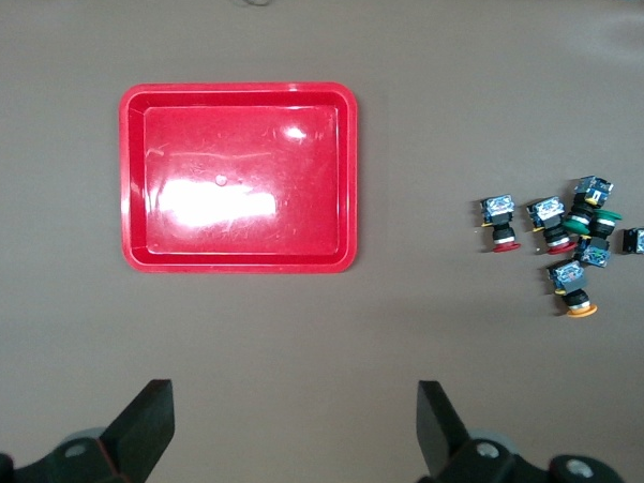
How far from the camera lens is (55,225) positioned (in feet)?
2.021

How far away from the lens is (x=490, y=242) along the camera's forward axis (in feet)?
1.998

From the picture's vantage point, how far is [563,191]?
1.985ft

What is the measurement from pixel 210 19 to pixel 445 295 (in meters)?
0.527

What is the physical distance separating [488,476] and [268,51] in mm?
615

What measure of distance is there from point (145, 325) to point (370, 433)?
37.7 cm

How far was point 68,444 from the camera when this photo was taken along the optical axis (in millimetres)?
105

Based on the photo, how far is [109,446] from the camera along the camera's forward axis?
0.370ft

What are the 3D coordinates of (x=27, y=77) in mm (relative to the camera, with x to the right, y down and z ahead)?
(-432, -240, 608)

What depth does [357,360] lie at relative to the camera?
24.32 inches

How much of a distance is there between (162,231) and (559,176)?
1.933ft

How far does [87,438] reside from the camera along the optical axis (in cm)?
11.0

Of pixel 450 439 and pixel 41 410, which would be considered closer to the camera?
pixel 450 439

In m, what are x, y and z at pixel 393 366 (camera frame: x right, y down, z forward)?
(0.107, 0.188, 0.618)

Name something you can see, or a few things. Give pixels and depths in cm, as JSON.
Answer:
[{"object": "empty red tray", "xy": [239, 177], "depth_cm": 60.8}]

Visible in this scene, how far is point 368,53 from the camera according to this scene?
1.967ft

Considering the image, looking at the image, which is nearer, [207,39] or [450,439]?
[450,439]
